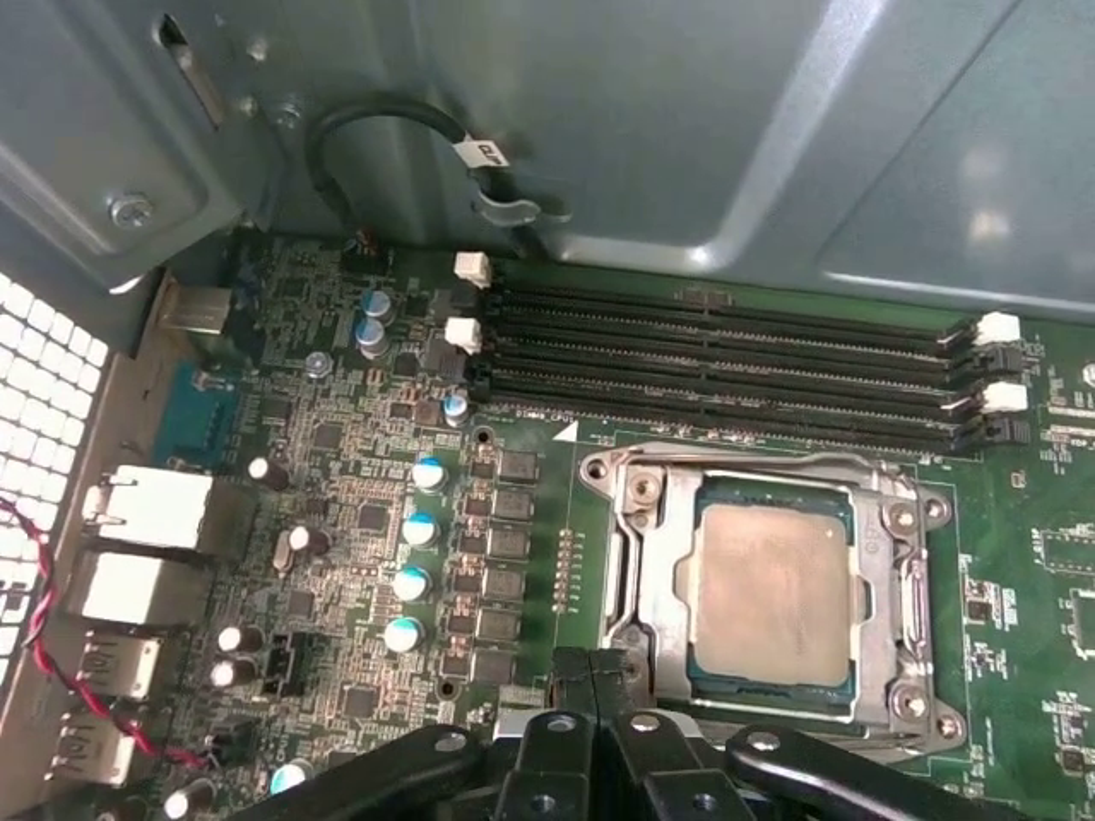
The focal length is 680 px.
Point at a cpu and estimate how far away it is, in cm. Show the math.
Pixel: (775, 590)
Endpoints: (760, 681), (767, 506)
Apparent size = sqrt((767 - 760)^2 + (681 - 506)^2) = 175 px
True size ≈ 4.3 cm
Depth = focal length * true size / apparent size = 680 * 4.3 / 175 = 16.7 cm
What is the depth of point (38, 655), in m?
0.124
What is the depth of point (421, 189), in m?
0.182
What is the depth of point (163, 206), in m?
0.136
